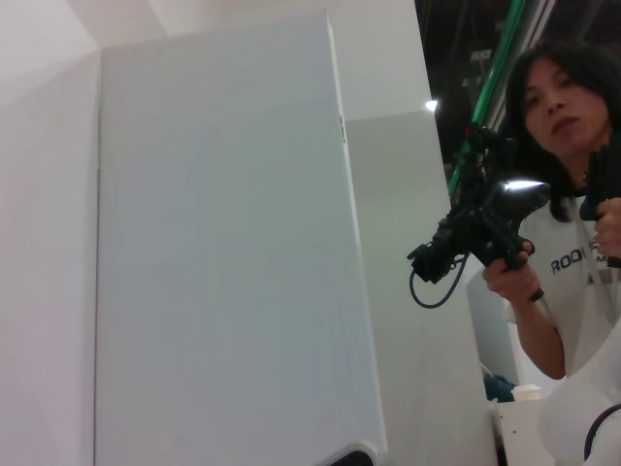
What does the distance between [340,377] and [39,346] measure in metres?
0.378

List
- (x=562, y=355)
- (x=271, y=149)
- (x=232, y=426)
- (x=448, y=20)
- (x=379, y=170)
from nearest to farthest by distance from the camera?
(x=232, y=426), (x=271, y=149), (x=562, y=355), (x=379, y=170), (x=448, y=20)

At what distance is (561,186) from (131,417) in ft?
2.784

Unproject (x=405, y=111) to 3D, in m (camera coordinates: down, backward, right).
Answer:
(-0.448, -2.118, 0.361)

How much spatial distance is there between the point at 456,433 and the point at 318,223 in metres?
1.133

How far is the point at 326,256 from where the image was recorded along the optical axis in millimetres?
850

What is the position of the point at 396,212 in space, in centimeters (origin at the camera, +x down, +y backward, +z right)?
(-8.2, -198.8, 31.1)

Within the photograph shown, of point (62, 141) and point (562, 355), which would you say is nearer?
point (62, 141)

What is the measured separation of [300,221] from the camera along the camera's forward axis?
0.869 meters

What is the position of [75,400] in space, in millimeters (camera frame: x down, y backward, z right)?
(211, -767, -294)

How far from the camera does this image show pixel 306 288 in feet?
2.752

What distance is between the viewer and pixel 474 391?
1.787m

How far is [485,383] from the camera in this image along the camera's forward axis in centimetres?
195.5

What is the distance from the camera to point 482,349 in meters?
2.084

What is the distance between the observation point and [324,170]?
891 millimetres

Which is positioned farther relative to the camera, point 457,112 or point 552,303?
point 457,112

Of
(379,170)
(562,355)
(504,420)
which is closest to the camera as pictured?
(562,355)

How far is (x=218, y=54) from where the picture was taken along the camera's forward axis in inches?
38.24

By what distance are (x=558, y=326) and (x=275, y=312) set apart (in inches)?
21.85

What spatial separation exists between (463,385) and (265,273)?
115.1cm

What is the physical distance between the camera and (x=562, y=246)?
108.9 cm

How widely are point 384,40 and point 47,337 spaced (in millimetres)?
1843

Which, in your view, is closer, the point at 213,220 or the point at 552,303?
the point at 213,220
